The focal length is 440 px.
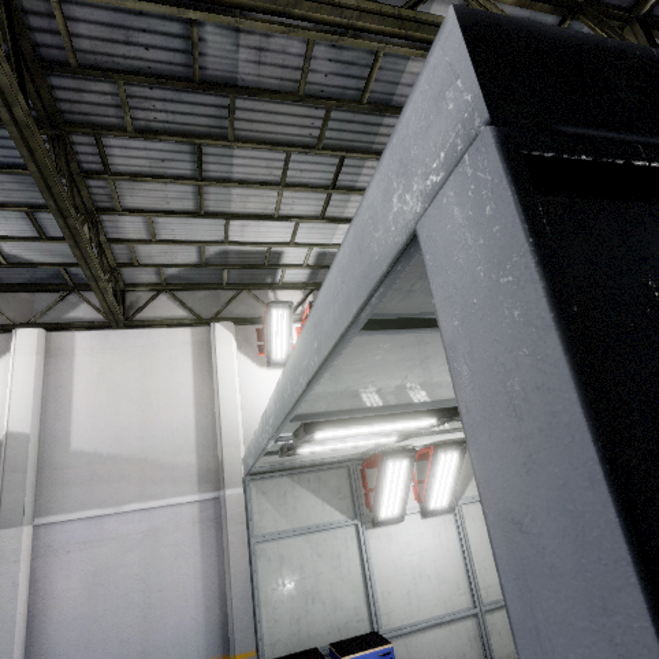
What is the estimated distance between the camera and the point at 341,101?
22.0ft

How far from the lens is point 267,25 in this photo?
555cm

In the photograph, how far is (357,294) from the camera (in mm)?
1599

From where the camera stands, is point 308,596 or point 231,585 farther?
point 231,585

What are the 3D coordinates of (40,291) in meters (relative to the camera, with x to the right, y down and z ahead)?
(-6.52, -0.83, 10.27)

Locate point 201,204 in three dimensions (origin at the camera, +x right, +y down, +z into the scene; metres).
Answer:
(-2.36, -2.31, 8.39)

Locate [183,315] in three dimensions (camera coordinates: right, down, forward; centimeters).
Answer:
(-352, -33, 1085)

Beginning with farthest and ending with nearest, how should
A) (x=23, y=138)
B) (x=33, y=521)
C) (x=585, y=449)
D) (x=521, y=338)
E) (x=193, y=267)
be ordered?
(x=193, y=267) → (x=33, y=521) → (x=23, y=138) → (x=521, y=338) → (x=585, y=449)

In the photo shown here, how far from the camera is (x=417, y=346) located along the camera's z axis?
2.25 m

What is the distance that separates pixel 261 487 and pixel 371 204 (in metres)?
7.16

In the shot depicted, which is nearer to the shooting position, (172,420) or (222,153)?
(222,153)

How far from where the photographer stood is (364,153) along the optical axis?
773 cm

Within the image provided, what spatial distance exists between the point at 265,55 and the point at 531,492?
662 cm

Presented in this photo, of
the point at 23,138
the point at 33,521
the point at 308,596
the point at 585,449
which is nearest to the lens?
the point at 585,449

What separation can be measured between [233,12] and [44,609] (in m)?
10.0

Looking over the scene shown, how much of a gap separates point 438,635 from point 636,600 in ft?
28.3

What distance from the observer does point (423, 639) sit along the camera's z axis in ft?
24.0

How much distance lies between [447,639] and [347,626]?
1.86 m

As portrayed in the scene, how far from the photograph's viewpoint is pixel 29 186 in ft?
24.8

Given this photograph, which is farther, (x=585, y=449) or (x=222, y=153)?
(x=222, y=153)

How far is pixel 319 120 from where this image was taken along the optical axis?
23.1 feet

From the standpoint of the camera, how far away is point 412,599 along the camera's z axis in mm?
7524

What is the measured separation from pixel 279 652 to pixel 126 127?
8.41 meters
